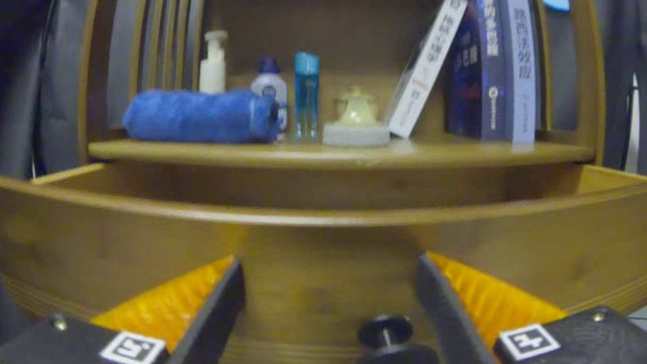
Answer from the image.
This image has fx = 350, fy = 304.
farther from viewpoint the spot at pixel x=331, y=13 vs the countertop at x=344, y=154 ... The spot at pixel x=331, y=13.
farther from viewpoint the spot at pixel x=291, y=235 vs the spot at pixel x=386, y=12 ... The spot at pixel x=386, y=12.
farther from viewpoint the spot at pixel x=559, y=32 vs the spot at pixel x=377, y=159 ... The spot at pixel x=559, y=32.
